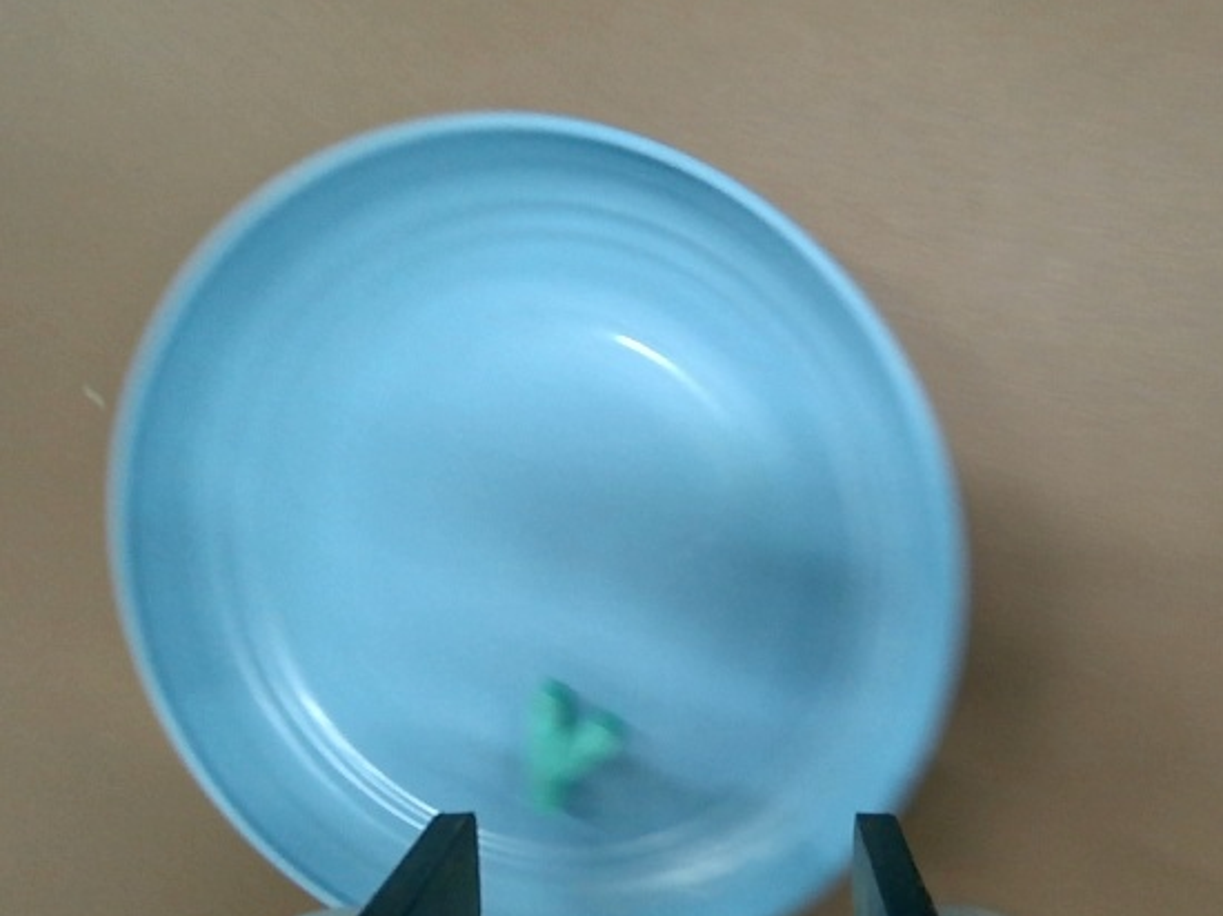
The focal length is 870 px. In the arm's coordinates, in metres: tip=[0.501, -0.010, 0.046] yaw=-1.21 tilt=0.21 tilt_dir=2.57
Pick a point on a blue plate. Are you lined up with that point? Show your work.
Blue plate: pixel (445, 381)
Where the gripper would land: (710, 734)
Offset right in the image ≈ -0.064 m
Offset up in the image ≈ 0.086 m
Image right, in the arm's axes = (cos(yaw), sin(yaw)) = (cos(-1.21), sin(-1.21)) = (0.353, -0.936)
Image up, in the arm's axes = (-sin(yaw), cos(yaw)) = (0.936, 0.353)
Move = offset right * image right + offset up * image up = -0.064 * (0.353, -0.936) + 0.086 * (0.936, 0.353) = (0.058, 0.090) m
New position = tip + move = (0.501, -0.010) + (0.058, 0.090) = (0.559, 0.080) m
Length of the move = sqrt(0.058^2 + 0.090^2) = 0.107 m
Lined up (within 0.02 m)? 0.107 >= 0.02, so no
